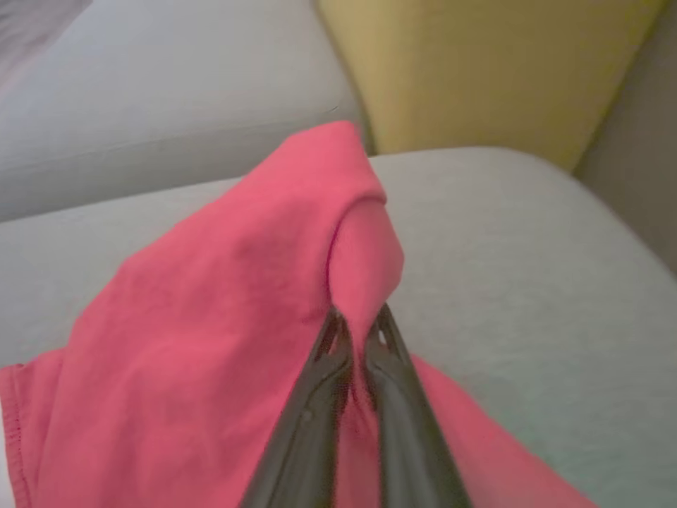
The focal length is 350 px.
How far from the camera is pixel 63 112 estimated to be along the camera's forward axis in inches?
19.55

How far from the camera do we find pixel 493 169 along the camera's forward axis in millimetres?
292

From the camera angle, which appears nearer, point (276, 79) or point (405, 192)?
point (405, 192)

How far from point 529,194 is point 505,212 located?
3.3 cm

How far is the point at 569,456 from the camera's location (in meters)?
0.149

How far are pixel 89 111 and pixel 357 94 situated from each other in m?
0.362

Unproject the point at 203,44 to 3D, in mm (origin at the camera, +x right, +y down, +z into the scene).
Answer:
(-210, -326, 569)

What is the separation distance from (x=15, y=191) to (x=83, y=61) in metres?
0.254

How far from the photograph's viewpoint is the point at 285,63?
0.519 metres

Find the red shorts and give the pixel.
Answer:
(221,304)

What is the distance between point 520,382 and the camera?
0.172 metres

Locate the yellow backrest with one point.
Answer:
[467,63]

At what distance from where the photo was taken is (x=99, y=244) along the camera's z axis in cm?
26.8

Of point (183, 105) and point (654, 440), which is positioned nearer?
point (654, 440)

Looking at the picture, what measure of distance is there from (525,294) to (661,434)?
0.094 metres

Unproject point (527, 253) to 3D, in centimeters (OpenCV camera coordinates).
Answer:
(12.6, 0.0, 22.8)

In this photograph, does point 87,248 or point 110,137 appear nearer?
point 87,248

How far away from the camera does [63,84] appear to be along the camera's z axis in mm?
543

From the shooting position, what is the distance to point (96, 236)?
0.903 ft
